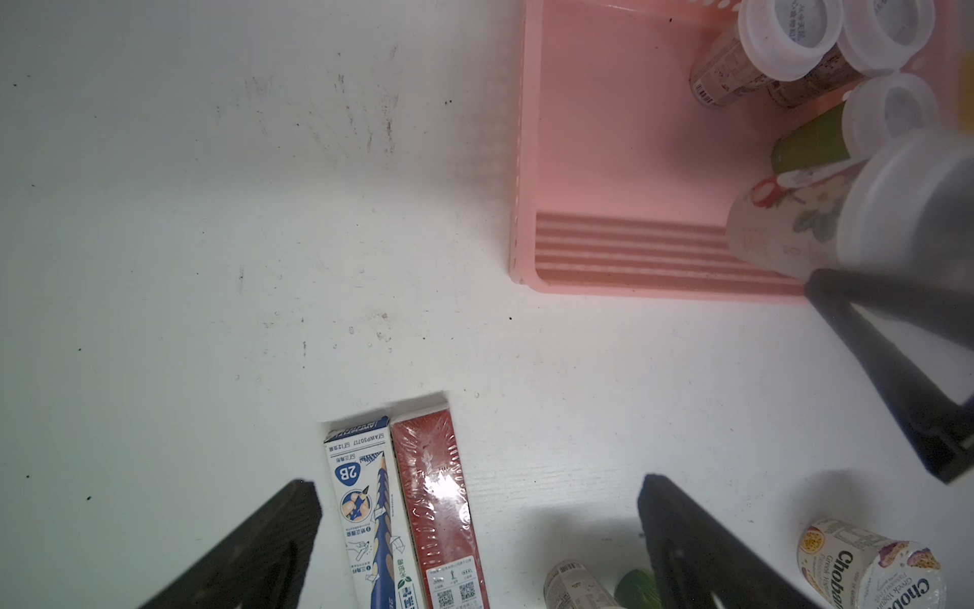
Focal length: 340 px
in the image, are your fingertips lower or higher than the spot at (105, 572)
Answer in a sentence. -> In the image, the fingertips appear higher than the spot at (105, 572).
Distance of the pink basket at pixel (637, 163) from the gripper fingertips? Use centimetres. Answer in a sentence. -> From the end effector fingertips to the pink basket at pixel (637, 163) it is 30.2 cm.
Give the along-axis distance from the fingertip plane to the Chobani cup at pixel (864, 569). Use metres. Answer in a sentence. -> Ignoring sideways offset, the Chobani cup at pixel (864, 569) is ahead of the fingertips along the approach axis by 0.095 m.
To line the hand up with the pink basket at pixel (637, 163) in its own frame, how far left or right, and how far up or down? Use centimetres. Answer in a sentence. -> The gripper should go 14.0 cm to the right and 5.2 cm up.
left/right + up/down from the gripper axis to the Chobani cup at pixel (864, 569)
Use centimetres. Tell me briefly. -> Go 31.8 cm to the right and 22.7 cm down.
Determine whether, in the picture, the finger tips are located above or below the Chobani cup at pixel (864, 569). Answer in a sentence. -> In the picture, the finger tips are above the Chobani cup at pixel (864, 569).
